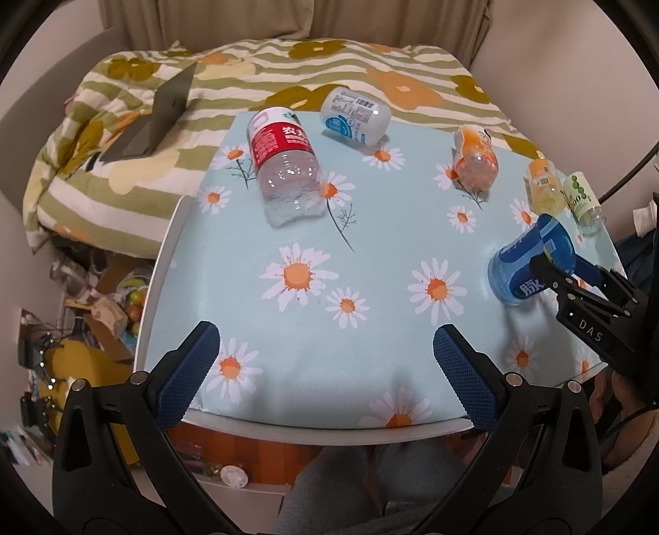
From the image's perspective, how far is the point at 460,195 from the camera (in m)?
0.288

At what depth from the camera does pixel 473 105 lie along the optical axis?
0.743 metres

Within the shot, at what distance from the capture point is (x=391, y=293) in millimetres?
225

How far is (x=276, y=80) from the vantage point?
0.752 meters

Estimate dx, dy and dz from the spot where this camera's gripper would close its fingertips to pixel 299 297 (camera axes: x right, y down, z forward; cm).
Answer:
(-2.4, 0.5, 8.7)

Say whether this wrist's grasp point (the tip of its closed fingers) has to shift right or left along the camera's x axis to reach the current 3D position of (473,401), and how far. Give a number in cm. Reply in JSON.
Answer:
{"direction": "right", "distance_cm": 5.3}

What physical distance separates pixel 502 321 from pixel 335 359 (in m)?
0.180

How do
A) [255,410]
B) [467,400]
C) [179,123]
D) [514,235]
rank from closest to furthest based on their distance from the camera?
[467,400] < [255,410] < [514,235] < [179,123]

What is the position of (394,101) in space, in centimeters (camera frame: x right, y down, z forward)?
(21.9, -49.4, 70.4)

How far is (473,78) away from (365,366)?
1312 mm

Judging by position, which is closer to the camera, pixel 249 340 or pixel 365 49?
pixel 249 340

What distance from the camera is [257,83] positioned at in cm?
73.7

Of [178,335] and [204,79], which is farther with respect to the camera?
[204,79]

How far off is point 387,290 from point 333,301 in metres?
0.051

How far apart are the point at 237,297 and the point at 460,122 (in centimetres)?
83.2

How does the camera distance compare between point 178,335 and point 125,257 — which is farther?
point 125,257

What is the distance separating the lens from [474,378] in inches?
2.83

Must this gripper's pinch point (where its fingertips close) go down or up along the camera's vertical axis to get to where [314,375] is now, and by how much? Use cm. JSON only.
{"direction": "down", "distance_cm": 6.4}

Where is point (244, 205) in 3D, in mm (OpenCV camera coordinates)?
(-89, -51, 260)

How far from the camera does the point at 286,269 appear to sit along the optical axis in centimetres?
22.9

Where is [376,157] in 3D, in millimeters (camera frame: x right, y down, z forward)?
(63, -123, 307)

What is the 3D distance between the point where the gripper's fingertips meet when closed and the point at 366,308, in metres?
0.094

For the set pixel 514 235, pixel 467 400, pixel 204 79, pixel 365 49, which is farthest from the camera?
pixel 365 49

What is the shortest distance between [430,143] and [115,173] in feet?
2.584

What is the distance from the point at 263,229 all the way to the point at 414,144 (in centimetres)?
24.4

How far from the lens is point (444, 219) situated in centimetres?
26.8

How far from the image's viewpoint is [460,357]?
0.276 ft
